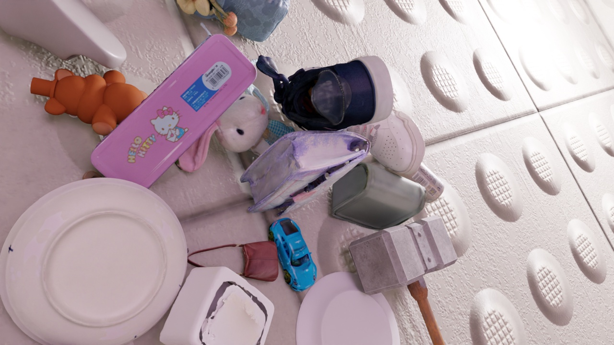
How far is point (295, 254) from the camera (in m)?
0.60
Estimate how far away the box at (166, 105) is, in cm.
52.2
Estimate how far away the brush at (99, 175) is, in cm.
52.5
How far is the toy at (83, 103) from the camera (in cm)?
53.3
